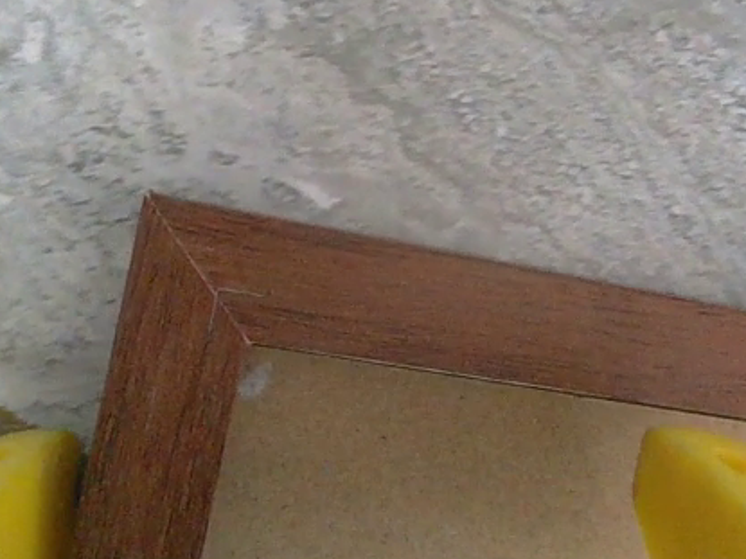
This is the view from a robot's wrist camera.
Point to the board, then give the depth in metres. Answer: 452,507, 0.101 m
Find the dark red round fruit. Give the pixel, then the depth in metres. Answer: I can't see the dark red round fruit here.
